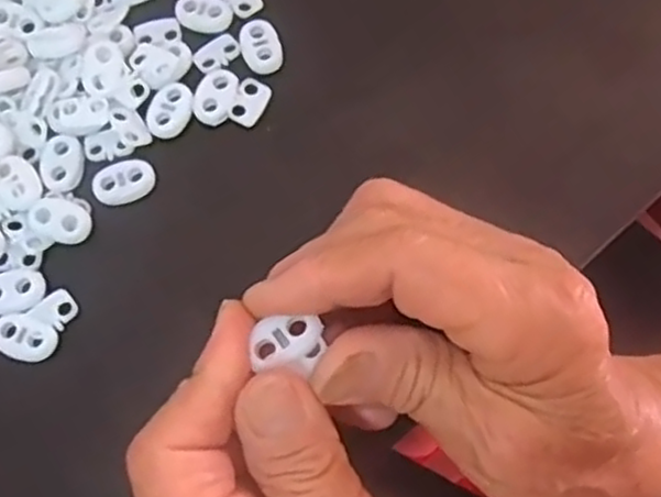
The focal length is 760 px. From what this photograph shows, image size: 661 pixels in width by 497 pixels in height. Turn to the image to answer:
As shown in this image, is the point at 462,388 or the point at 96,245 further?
the point at 96,245

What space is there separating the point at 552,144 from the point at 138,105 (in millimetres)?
159

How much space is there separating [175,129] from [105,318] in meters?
0.075

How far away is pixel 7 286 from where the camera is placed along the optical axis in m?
0.274

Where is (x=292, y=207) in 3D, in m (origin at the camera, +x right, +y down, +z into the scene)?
(-0.014, -0.016, 0.287)

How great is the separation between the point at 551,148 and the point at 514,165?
0.016 meters

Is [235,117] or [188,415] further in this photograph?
[235,117]

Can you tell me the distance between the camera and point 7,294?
0.895ft

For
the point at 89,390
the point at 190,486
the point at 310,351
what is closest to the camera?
the point at 190,486

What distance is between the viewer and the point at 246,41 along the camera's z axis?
11.74 inches

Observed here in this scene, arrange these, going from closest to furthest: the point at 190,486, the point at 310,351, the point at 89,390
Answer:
the point at 190,486, the point at 310,351, the point at 89,390

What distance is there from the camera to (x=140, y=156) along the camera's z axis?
11.34 inches

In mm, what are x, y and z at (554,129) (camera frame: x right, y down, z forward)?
(86, -46, 288)

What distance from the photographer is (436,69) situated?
29.3 centimetres

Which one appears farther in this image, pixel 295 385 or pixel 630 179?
pixel 630 179

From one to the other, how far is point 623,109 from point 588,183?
34 millimetres

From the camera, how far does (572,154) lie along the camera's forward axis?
0.285m

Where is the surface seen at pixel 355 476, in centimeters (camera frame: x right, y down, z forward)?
(0.7, 6.0, 19.9)

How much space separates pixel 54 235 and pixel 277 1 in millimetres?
126

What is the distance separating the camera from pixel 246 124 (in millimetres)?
292

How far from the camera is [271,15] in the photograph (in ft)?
0.999

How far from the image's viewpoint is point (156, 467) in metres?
0.183

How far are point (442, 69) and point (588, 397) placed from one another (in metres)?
0.154
